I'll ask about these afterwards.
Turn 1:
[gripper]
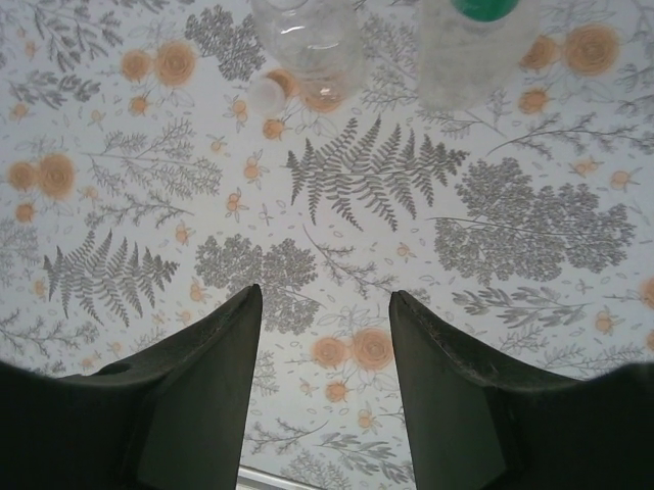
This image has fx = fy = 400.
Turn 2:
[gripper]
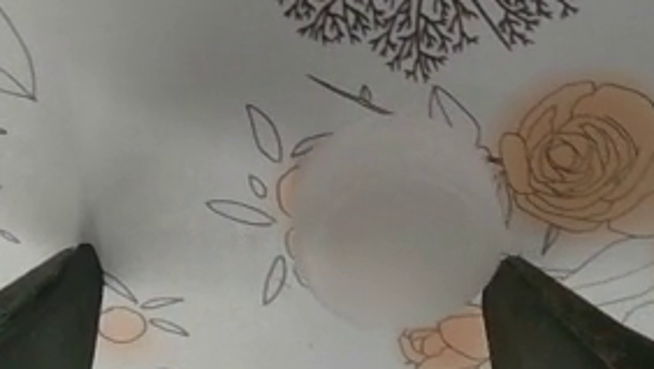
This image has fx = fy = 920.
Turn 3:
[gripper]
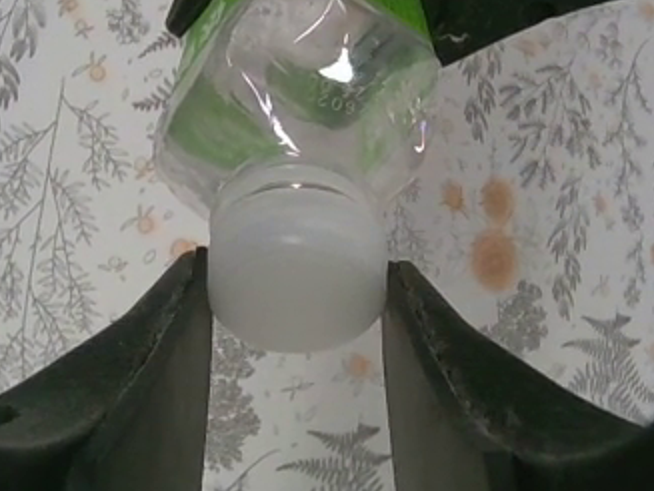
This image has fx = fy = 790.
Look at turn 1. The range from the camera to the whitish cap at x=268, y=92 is 36.1 cm.
